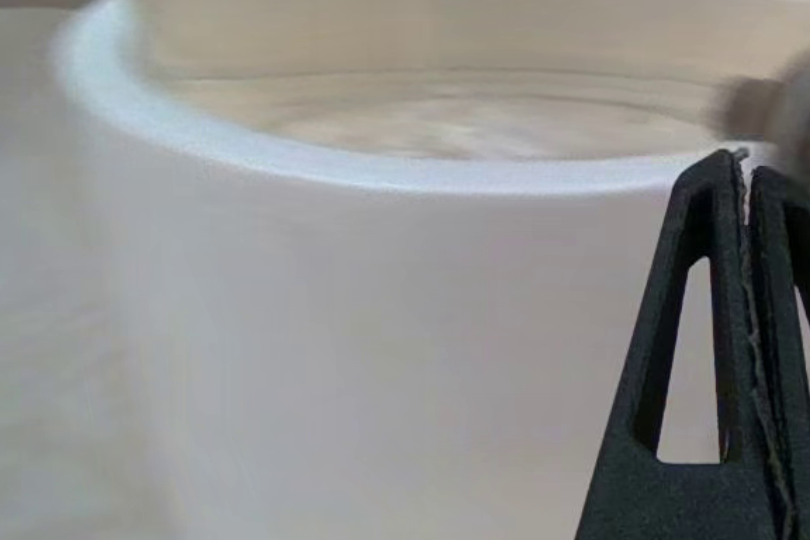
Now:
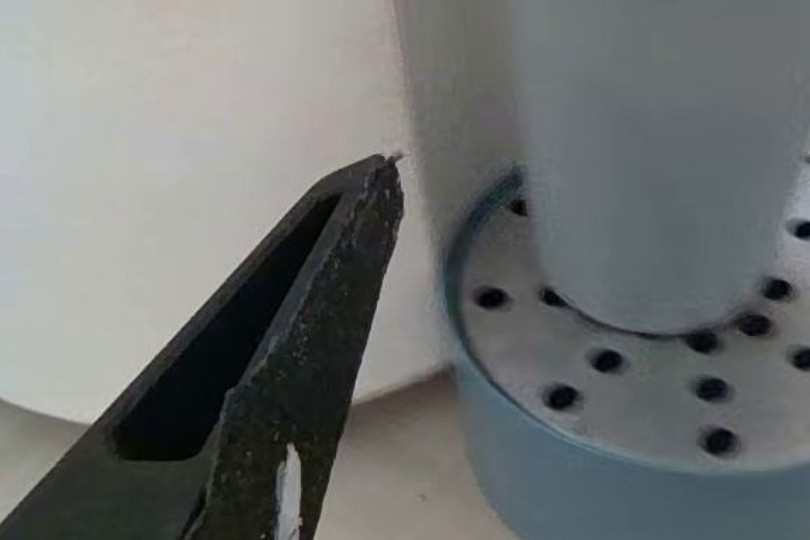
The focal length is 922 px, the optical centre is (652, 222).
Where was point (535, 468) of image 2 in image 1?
out of view
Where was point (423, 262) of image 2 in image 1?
out of view
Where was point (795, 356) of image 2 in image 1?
out of view
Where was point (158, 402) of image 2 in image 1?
on the gripper
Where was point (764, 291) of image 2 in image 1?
out of view
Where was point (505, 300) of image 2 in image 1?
out of view
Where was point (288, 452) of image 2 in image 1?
on the gripper
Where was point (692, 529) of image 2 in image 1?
out of view
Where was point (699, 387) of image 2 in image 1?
out of view
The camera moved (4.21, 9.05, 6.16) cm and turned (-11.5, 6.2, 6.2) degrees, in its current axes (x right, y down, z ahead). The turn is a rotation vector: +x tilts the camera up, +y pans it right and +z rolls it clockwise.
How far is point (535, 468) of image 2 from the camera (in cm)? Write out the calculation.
Match in image 1: out of view, so can't triangulate
Depth ≈ 19.8 cm
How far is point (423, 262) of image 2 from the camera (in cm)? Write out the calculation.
Match in image 1: out of view, so can't triangulate
Depth ≈ 21.8 cm
